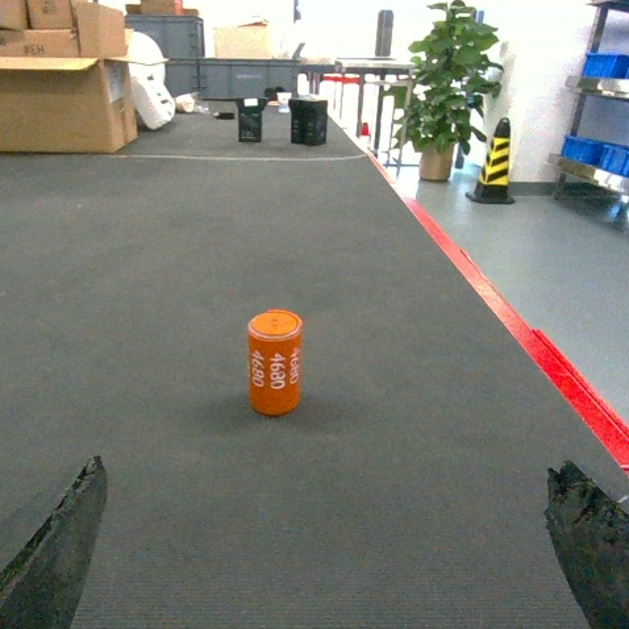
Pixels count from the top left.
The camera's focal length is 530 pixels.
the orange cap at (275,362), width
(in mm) 43 millimetres
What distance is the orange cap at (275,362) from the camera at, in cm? 43.0 centimetres
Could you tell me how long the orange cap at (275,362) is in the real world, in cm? 9.2 centimetres
